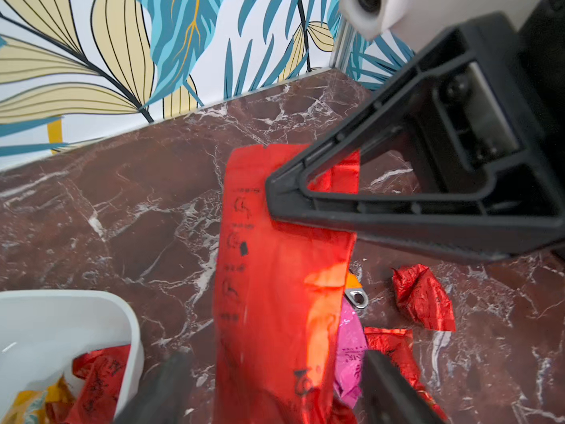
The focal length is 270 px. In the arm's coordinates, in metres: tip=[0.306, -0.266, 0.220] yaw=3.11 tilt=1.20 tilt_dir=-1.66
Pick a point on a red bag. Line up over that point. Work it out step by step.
Red bag: pixel (281, 264)
Spot straight below the gripper: (274, 361)
Gap right in the picture ≈ -0.001 m
Gap up in the picture ≈ 0.021 m
Picture right, in the arm's axes = (cos(yaw), sin(yaw)) = (cos(3.11), sin(3.11)) = (-1.000, 0.032)
Picture up, in the arm's axes = (-sin(yaw), cos(yaw)) = (-0.032, -1.000)
Move = gap right * picture right + gap up * picture up = -0.001 * (-1.000, 0.032) + 0.021 * (-0.032, -1.000) = (0.000, -0.021) m
Target = tip + move = (0.306, -0.266) + (0.000, -0.021) = (0.306, -0.287) m
Length of the move = sqrt(0.000^2 + (-0.021)^2) = 0.021 m
Lined up to begin with (within 0.02 m)? 0.021 >= 0.02, so no
